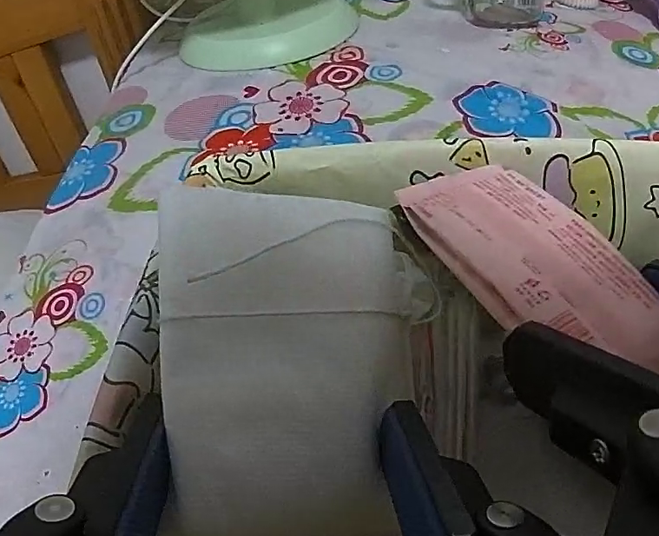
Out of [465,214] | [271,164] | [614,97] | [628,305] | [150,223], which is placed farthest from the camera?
[614,97]

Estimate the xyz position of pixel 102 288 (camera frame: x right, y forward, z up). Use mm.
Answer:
(-122, 271, -11)

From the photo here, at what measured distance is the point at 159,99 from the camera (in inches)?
16.33

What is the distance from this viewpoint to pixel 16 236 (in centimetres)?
43.3

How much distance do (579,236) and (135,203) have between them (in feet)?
0.886

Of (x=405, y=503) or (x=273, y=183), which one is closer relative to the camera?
(x=405, y=503)

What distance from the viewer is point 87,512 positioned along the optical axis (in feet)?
0.230

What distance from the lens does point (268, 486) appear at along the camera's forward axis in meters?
0.100

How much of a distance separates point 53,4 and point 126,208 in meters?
0.371

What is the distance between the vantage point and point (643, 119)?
32.9 centimetres

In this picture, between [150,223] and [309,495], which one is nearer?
[309,495]

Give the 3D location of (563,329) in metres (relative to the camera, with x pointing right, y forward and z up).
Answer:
(0.050, 0.106, -0.013)

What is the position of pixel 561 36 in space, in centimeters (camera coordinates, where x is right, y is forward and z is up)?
(21.8, 42.7, 21.0)

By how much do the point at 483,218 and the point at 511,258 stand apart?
16 mm

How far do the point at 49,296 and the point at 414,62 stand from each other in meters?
0.322

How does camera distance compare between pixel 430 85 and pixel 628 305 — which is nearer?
pixel 628 305

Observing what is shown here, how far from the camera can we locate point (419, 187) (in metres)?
0.152

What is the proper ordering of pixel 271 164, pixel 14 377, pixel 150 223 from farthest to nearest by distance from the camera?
pixel 150 223, pixel 14 377, pixel 271 164

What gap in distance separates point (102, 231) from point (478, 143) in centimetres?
23.7

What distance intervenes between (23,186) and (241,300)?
2.424 feet

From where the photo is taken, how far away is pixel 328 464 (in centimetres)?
10.6

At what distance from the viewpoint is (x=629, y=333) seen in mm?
105

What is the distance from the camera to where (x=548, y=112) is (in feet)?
1.118
